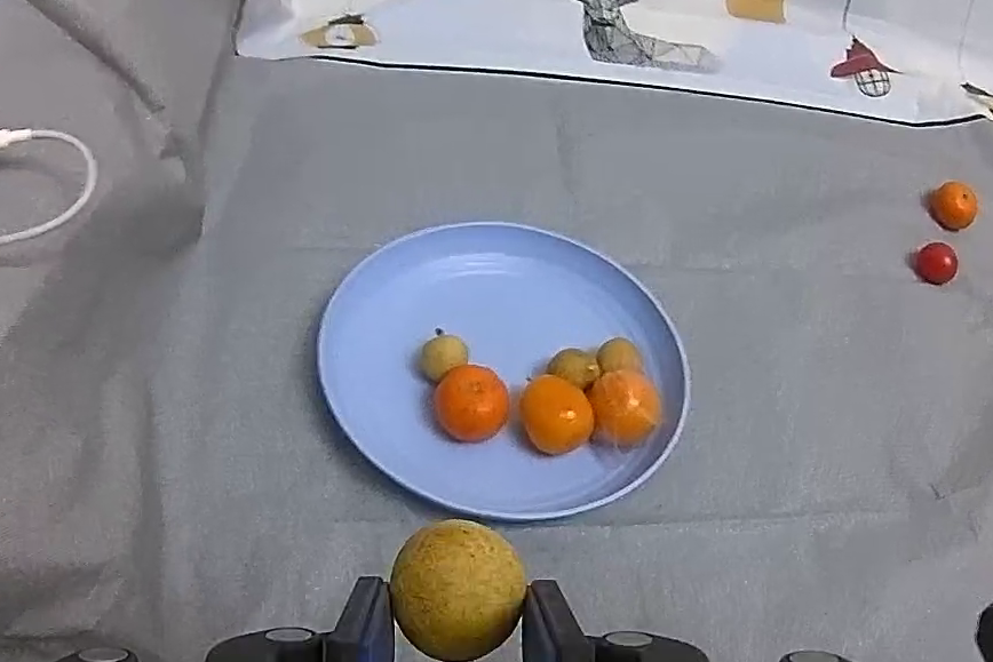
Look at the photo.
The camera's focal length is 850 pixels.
### Could a parallel gripper set to 28 cm close around the blue plate?
(A) No
(B) Yes
B

### The round yellow fruit at column 458, row 576 from the blue plate at column 521, row 293, distance?
(A) 36.3 cm
(B) 17.3 cm
(C) 8.2 cm
(D) 76.1 cm
A

### which of the round yellow fruit at column 458, row 576 and the blue plate does the camera see from farther away
(A) the round yellow fruit
(B) the blue plate
B

